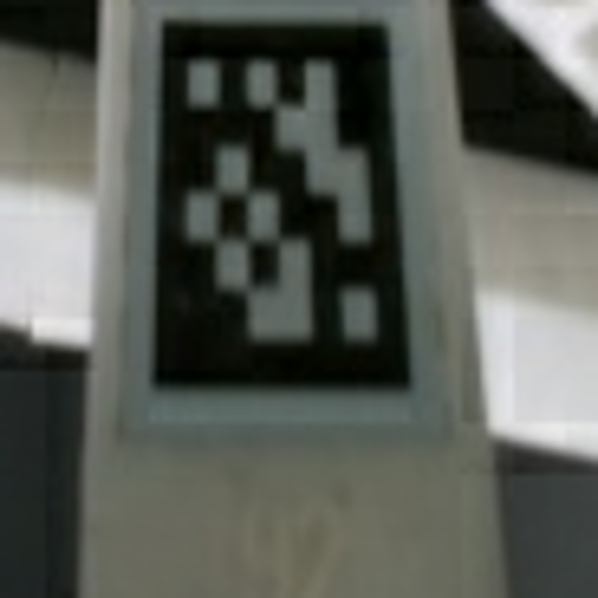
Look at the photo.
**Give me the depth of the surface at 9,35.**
22 centimetres

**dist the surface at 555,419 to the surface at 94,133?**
10 centimetres

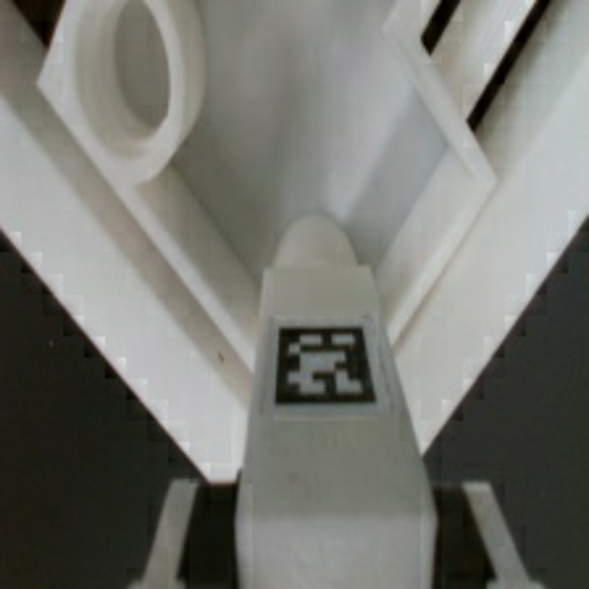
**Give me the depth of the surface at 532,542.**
18 centimetres

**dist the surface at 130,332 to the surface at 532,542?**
17 centimetres

